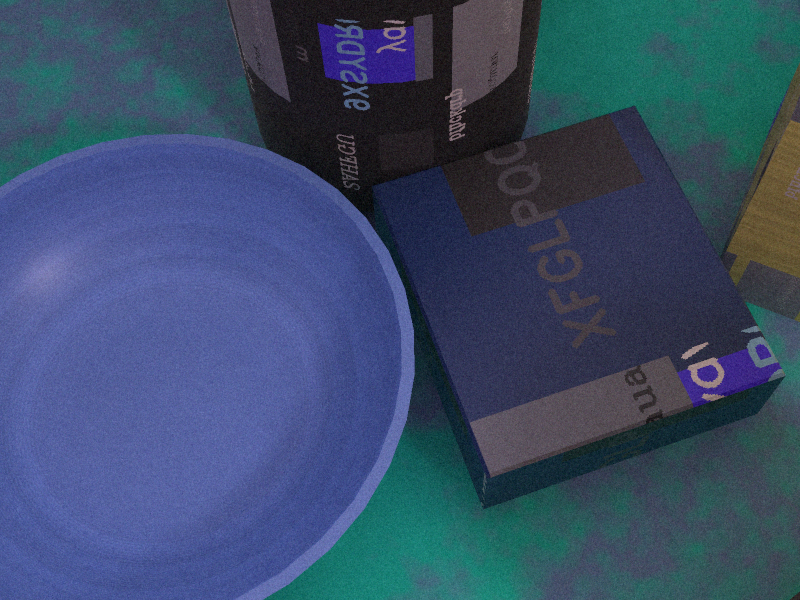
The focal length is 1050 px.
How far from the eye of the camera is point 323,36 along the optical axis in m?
0.231

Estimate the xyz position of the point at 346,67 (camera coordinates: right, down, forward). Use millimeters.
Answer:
(-12, -53, 239)

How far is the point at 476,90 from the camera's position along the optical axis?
256 mm

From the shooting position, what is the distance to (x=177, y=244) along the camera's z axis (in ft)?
0.937

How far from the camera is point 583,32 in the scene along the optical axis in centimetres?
32.8

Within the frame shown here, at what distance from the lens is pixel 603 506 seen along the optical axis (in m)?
0.259

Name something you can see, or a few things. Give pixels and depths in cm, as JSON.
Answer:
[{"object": "box", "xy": [570, 305], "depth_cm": 25.5}]

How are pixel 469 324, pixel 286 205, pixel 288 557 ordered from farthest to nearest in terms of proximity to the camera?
pixel 286 205 > pixel 469 324 > pixel 288 557

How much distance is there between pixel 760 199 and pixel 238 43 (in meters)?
0.135

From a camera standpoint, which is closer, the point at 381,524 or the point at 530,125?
the point at 381,524

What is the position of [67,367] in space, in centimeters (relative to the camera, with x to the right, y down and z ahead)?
(-8.8, 1.8, 27.7)

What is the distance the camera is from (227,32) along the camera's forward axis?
0.333 meters

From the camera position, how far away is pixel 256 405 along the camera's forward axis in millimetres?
270

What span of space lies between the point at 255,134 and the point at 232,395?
86 millimetres

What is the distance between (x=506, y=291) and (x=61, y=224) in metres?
0.119

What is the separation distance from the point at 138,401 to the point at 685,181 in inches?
6.48

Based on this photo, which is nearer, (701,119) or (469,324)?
(469,324)

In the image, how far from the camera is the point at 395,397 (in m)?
0.239
